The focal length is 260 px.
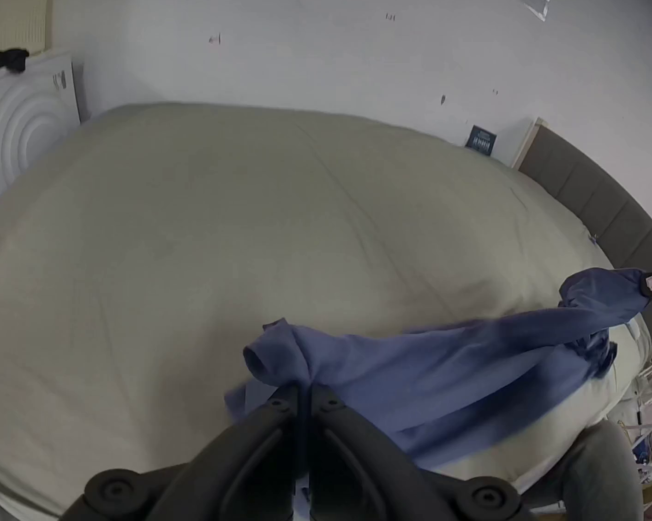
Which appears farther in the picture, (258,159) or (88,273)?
(258,159)

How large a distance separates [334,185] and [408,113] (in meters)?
0.845

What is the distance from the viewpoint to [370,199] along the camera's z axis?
45.3 centimetres

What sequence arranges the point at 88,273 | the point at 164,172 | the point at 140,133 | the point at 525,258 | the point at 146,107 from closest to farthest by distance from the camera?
1. the point at 88,273
2. the point at 164,172
3. the point at 525,258
4. the point at 140,133
5. the point at 146,107

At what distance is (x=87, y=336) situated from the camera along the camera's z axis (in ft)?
0.583

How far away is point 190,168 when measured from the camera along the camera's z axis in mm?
421

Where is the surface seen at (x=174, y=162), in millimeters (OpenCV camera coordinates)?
(-289, -195, 430)

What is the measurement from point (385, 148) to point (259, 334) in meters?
0.663

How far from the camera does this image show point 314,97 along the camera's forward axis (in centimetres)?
93.4

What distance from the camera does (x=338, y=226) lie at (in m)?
0.375

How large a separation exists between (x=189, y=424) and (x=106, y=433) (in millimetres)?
78

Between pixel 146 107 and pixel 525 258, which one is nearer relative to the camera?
pixel 525 258

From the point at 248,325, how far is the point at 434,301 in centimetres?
22.5

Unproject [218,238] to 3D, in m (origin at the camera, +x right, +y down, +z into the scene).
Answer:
(-0.134, -0.029, 0.308)

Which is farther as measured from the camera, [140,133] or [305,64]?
[305,64]

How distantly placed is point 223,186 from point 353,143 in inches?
16.56

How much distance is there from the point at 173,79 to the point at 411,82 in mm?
978

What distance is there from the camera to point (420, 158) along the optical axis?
71.5cm

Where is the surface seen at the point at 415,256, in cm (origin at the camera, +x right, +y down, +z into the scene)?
(12.9, -0.7, 36.5)

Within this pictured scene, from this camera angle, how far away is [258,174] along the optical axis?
441 millimetres

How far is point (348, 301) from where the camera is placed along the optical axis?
281mm

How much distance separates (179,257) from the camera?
0.274 metres

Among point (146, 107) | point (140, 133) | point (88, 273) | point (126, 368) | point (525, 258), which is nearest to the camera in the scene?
point (126, 368)
